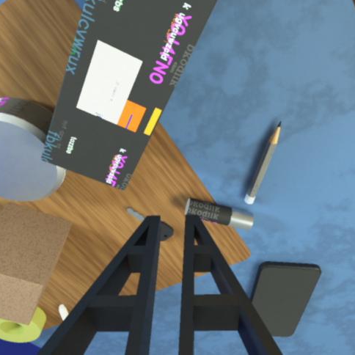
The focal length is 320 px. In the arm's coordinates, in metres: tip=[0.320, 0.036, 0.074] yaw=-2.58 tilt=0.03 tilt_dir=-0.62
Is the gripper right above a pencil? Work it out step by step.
Pencil: at (262, 166)
Going straight down, the gripper lands at: (187, 76)
Error right in the image: about 0.065 m
Error up in the image: about -0.080 m
Image right, in the arm's axes = (cos(yaw), sin(yaw)) = (cos(-2.58), sin(-2.58)) = (-0.846, -0.533)
Image up, in the arm's axes = (-sin(yaw), cos(yaw)) = (0.533, -0.846)
Move = error right * image right + error up * image up = 0.065 * (-0.846, -0.533) + (-0.080) * (0.533, -0.846) = (-0.098, 0.033) m
Goal = tip + move = (0.320, 0.036) + (-0.098, 0.033) = (0.222, 0.069) m
Distance to move = sqrt((-0.098)^2 + 0.033^2) = 0.103 m
Lined up (within 0.02 m)? 0.103 >= 0.02, so no
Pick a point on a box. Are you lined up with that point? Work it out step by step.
Box: at (126, 63)
Going straight down, the gripper lands at: (187, 76)
Error right in the image: about -0.033 m
Error up in the image: about 0.029 m
Image right, in the arm's axes = (cos(yaw), sin(yaw)) = (cos(-2.58), sin(-2.58)) = (-0.846, -0.533)
Image up, in the arm's axes = (-sin(yaw), cos(yaw)) = (0.533, -0.846)
Move = error right * image right + error up * image up = -0.033 * (-0.846, -0.533) + 0.029 * (0.533, -0.846) = (0.043, -0.007) m
Goal = tip + move = (0.320, 0.036) + (0.043, -0.007) = (0.363, 0.029) m
Distance to move = sqrt(0.043^2 + (-0.007)^2) = 0.044 m
Lined up (within 0.02 m)? 0.044 >= 0.02, so no
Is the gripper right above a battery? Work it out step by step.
Battery: at (219, 213)
Going straight down, the gripper lands at: (187, 76)
Error right in the image: about 0.027 m
Error up in the image: about -0.129 m
Image right, in the arm's axes = (cos(yaw), sin(yaw)) = (cos(-2.58), sin(-2.58)) = (-0.846, -0.533)
Image up, in the arm's axes = (-sin(yaw), cos(yaw)) = (0.533, -0.846)
Move = error right * image right + error up * image up = 0.027 * (-0.846, -0.533) + (-0.129) * (0.533, -0.846) = (-0.092, 0.095) m
Goal = tip + move = (0.320, 0.036) + (-0.092, 0.095) = (0.228, 0.131) m
Distance to move = sqrt((-0.092)^2 + 0.095^2) = 0.132 m
Lined up (within 0.02 m)? 0.132 >= 0.02, so no
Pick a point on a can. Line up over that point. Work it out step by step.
Can: at (7, 150)
Going straight down, the gripper lands at: (187, 76)
Error right in the image: about -0.136 m
Error up in the image: about -0.044 m
Image right, in the arm's axes = (cos(yaw), sin(yaw)) = (cos(-2.58), sin(-2.58)) = (-0.846, -0.533)
Image up, in the arm's axes = (-sin(yaw), cos(yaw)) = (0.533, -0.846)
Move = error right * image right + error up * image up = -0.136 * (-0.846, -0.533) + (-0.044) * (0.533, -0.846) = (0.092, 0.110) m
Goal = tip + move = (0.320, 0.036) + (0.092, 0.110) = (0.412, 0.146) m
Distance to move = sqrt(0.092^2 + 0.110^2) = 0.143 m
Lined up before moving (within 0.02 m)? 0.143 >= 0.02, so no
